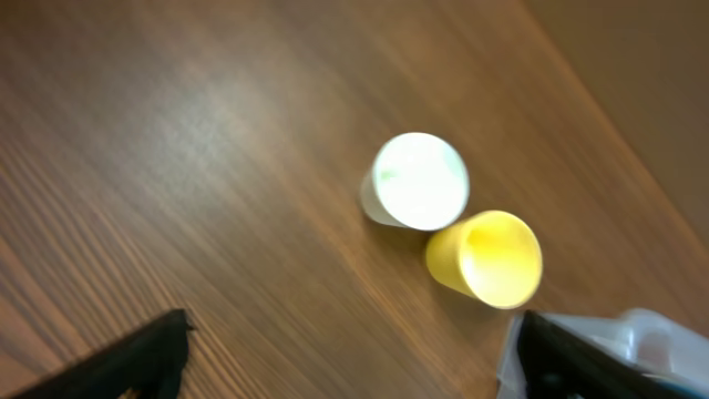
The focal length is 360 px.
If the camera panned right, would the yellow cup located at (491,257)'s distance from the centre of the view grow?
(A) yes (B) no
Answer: (B) no
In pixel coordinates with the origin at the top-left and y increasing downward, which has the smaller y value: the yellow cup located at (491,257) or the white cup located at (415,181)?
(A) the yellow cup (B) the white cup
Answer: (B) the white cup
